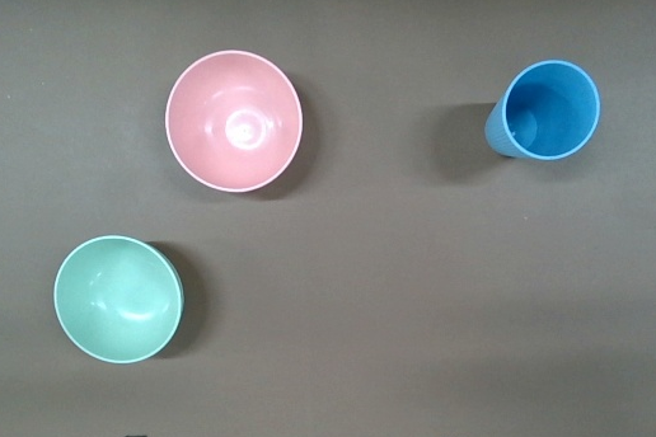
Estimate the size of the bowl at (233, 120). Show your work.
Actual span ~ 13.5 cm
Edge pixels: (233, 51), (233, 191)
Span in pixels = 191 - 51 = 140 px
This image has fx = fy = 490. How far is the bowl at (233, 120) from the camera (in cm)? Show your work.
Depth = focal length * actual span / span in pixels = 490 * 13.5 / 140 = 47.2 cm
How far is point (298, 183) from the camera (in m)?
0.539
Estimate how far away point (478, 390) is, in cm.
56.1
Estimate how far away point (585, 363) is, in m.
0.552
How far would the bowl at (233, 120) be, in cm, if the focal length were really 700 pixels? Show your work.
Depth = focal length * actual span / span in pixels = 700 * 13.5 / 140 = 67.5 cm
